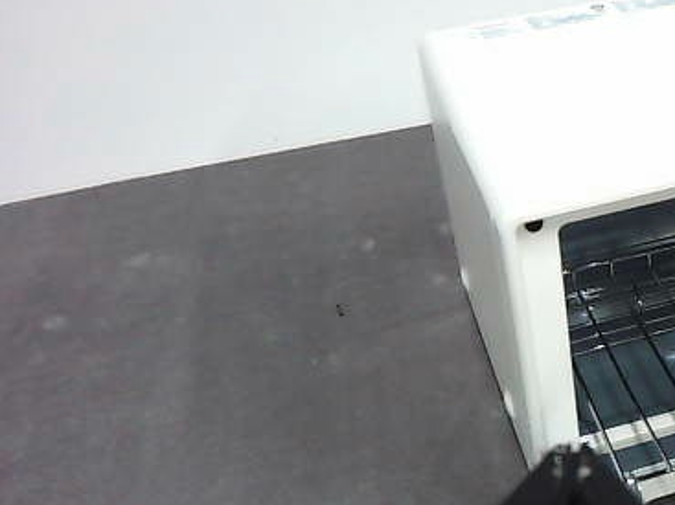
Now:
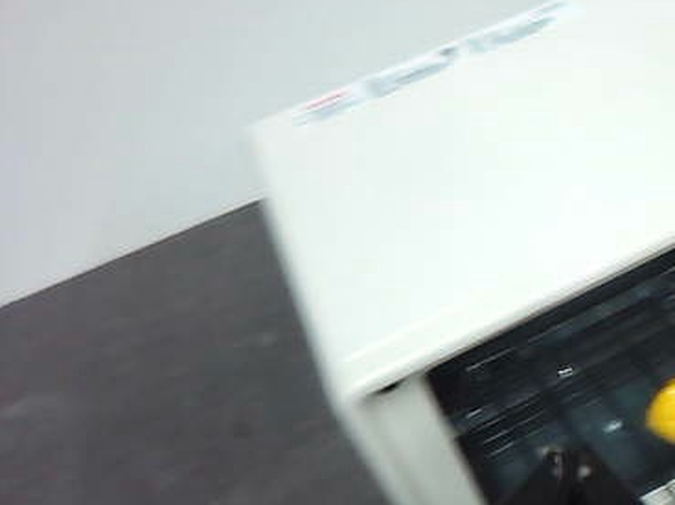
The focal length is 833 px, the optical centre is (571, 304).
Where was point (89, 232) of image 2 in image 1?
[223, 130]
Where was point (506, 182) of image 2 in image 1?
[645, 100]
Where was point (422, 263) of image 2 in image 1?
[573, 143]
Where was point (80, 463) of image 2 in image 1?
[195, 312]
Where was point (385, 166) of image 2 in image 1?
[543, 77]
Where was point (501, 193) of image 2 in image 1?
[640, 106]
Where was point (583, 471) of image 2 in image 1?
on the gripper
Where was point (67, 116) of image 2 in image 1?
[232, 23]
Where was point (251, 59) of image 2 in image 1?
[397, 6]
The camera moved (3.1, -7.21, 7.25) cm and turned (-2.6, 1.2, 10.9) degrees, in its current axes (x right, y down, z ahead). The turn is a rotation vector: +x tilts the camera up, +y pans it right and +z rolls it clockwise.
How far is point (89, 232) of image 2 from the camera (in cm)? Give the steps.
In image 1: (223, 130)
Lens distortion: small
Without the rotation = (223, 130) rotated by (2.6, -1.2, -10.9) degrees = (168, 161)
Parallax in x = 168 − 89 = 79 px
Pixels from centre = 168 − 571 = -403 px
Depth = (focal length × move right − pixels from centre × move ahead) / parallax = (833 × 3.1 − (-403) × 7.25) / 79 = (2582.3 − (-2921.75)) / 79 = 5504.05 / 79 = 69.7 cm
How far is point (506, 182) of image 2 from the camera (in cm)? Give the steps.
In image 1: (645, 100)
Lens distortion: small
Without the rotation = (645, 100) rotated by (2.6, -1.2, -10.9) degrees = (584, 51)
Parallax in y = 51 − 182 = -131 px
Pixels from centre = 51 − 304 = -253 px
Depth = (focal length × move down − pixels from centre × move ahead) / parallax = (833 × (-7.21) − (-253) × 7.25) / (-131) = (-6005.93 − (-1834.25)) / (-131) = -4171.68 / (-131) = 31.8 cm
